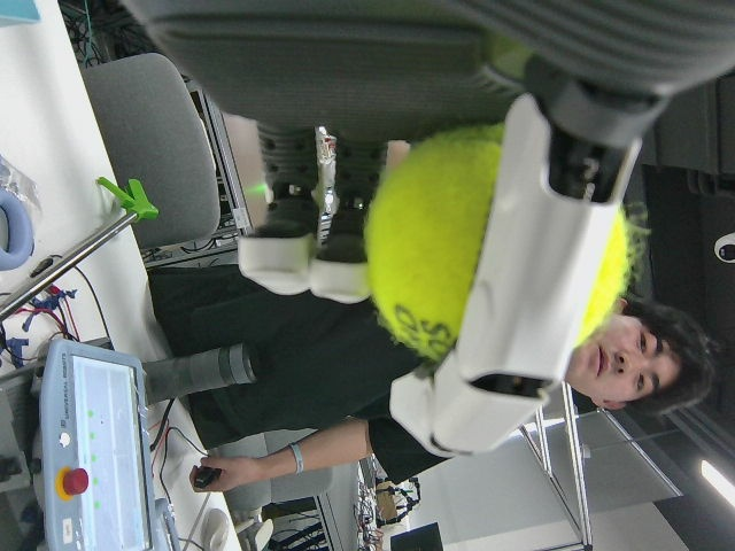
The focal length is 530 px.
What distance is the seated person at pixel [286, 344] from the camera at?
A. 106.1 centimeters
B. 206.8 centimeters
A.
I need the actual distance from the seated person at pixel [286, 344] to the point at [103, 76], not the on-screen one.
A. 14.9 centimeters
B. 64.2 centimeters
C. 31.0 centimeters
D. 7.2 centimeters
B.
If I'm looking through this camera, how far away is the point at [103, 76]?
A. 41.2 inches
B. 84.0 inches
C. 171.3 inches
A.
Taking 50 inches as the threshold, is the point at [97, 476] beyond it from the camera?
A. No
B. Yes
A.
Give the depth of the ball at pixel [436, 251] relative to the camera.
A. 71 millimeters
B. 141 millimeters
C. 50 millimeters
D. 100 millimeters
D.
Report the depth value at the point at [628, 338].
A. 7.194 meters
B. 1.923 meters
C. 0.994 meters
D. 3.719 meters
C.
